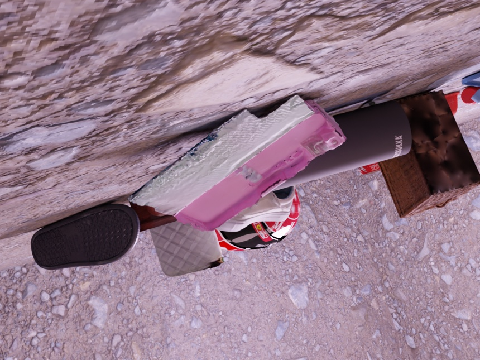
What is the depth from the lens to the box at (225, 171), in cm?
60.7
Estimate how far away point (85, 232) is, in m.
0.983
